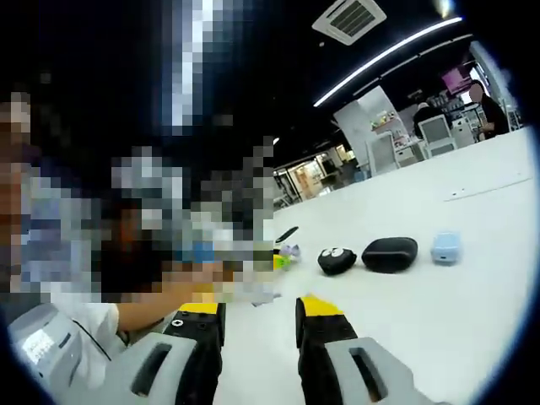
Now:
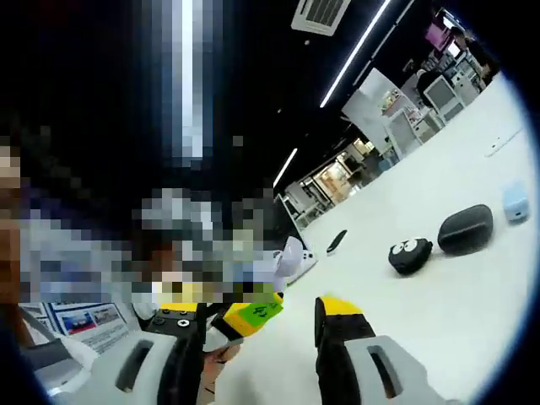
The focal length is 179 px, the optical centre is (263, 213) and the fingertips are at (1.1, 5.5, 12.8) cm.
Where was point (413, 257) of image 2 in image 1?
[337, 263]
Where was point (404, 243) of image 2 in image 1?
[333, 249]
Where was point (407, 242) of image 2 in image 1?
[335, 249]
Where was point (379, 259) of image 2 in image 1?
[311, 257]
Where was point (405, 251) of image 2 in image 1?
[331, 255]
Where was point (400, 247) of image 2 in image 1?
[329, 251]
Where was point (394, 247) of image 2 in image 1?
[325, 250]
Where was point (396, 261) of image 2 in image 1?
[323, 262]
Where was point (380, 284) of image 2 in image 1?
[307, 278]
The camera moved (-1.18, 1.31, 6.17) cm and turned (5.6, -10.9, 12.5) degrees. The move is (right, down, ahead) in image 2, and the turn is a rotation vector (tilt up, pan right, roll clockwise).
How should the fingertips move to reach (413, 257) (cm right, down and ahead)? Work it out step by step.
Match in image 1: (337, 263)
Lens distortion: too large to triangulate
Depth ≈ 15.9 cm
Right of the camera ≈ 18.9 cm
Down from the camera ≈ 5.6 cm
From the fingertips = (right, down, depth) - fingertips = (18.9, 5.6, 15.9) - (1.1, 5.5, 12.8) = (17.8, 0.1, 3.1) cm
If I closed now, would that point be between the fingertips? no
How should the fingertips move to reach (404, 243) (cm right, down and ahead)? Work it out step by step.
Match in image 1: (333, 249)
Lens distortion: too large to triangulate
Depth ≈ 19.0 cm
Right of the camera ≈ 19.9 cm
Down from the camera ≈ 4.2 cm
From the fingertips = (right, down, depth) - fingertips = (19.9, 4.2, 19.0) - (1.1, 5.5, 12.8) = (18.8, -1.3, 6.2) cm
If I closed now, would that point be between the fingertips? no
